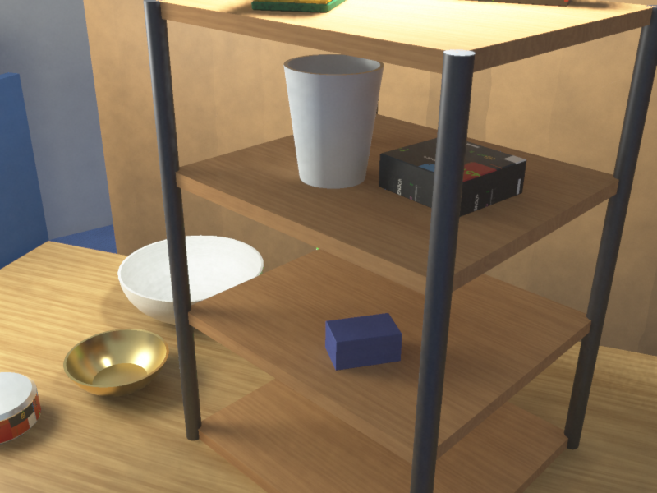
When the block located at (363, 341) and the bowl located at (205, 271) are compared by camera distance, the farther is the bowl.
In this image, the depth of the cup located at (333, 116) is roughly 54 centimetres.
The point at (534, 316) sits 66 centimetres from the camera.
